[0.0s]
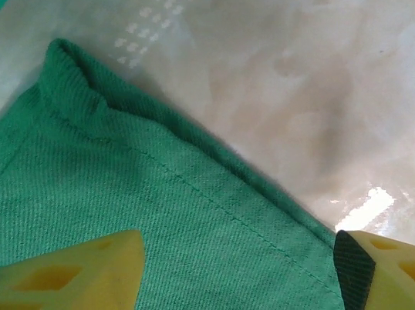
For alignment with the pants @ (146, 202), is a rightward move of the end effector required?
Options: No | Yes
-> No
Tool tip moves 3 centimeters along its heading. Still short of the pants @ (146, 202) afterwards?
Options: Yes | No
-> No
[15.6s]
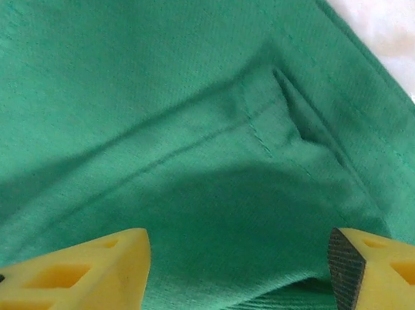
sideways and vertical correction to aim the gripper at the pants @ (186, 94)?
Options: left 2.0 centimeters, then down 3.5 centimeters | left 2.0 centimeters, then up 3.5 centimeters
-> left 2.0 centimeters, then up 3.5 centimeters
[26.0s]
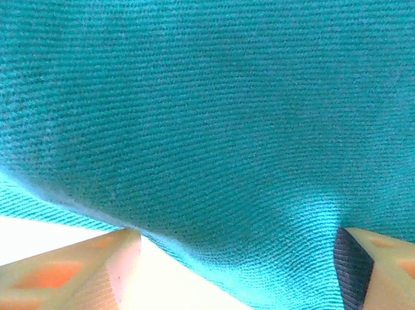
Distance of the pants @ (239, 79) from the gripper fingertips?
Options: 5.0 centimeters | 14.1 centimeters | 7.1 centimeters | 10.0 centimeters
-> 5.0 centimeters
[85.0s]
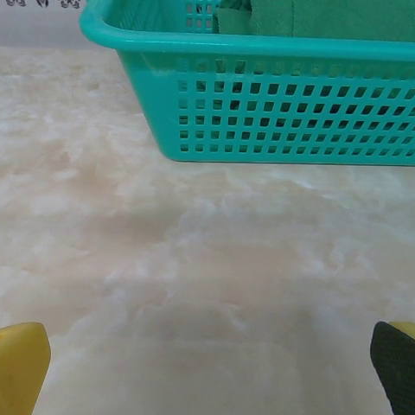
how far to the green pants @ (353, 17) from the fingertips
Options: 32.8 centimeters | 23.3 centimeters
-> 23.3 centimeters
